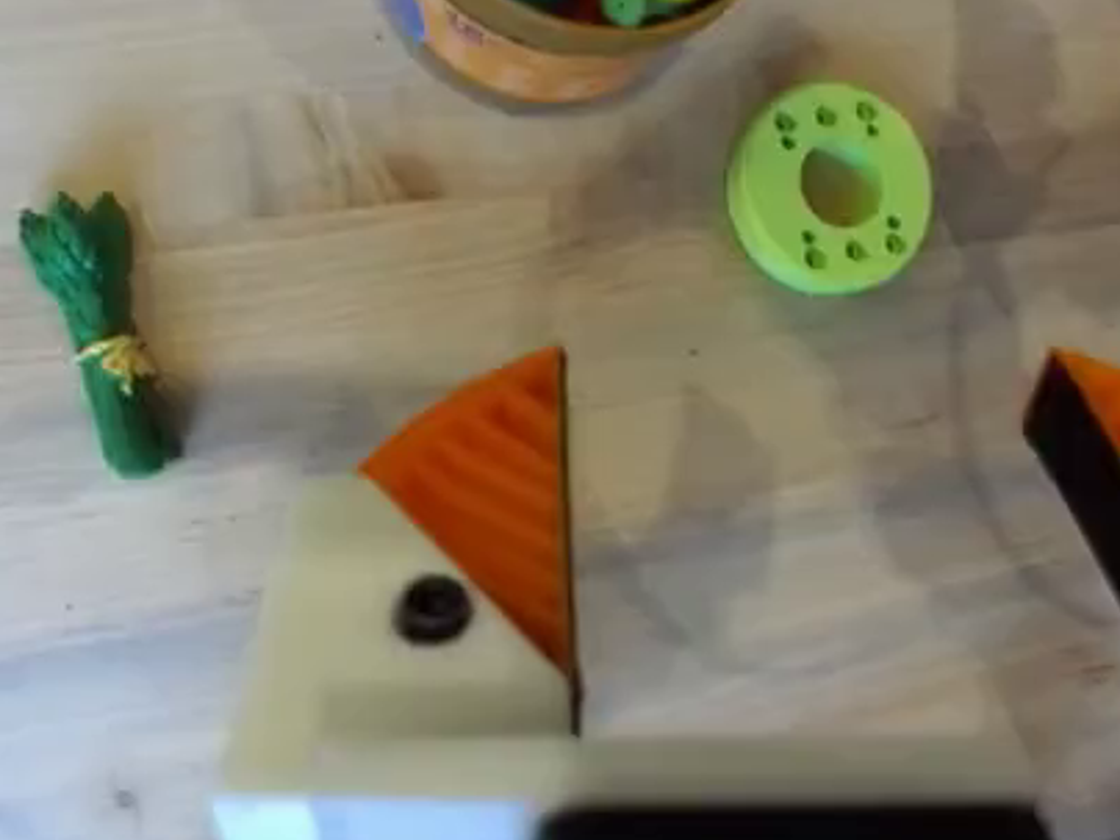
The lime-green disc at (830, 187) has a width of 91 millimetres.
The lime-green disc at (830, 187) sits 440 millimetres from the camera.
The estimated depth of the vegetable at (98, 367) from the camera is 351 millimetres.
